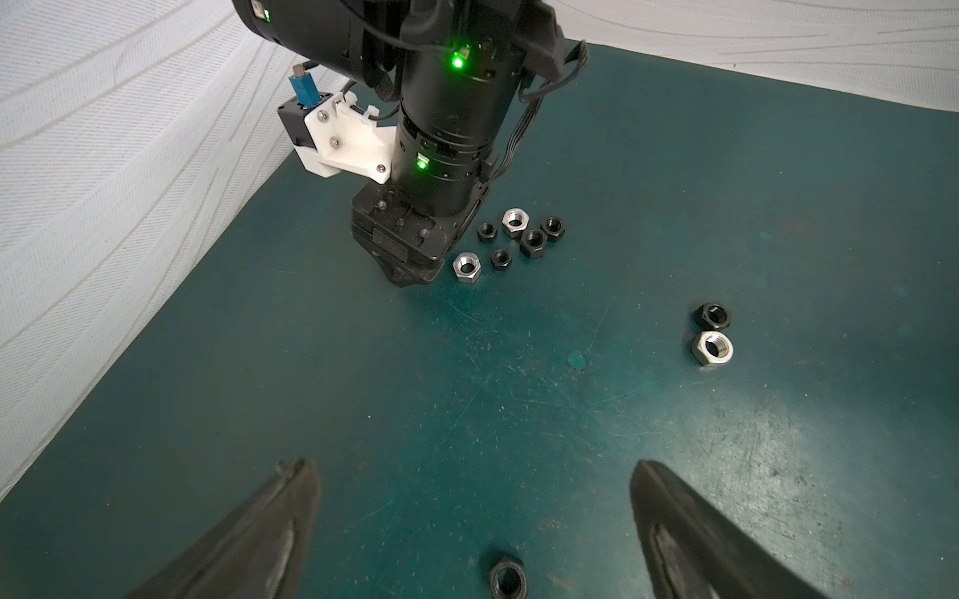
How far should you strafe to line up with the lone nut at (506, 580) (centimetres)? 2 centimetres to the right
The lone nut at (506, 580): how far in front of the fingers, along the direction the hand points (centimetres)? 5 centimetres
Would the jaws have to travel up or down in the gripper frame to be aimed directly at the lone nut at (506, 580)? down
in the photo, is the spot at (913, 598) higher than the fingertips no
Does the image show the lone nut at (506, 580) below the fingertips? yes
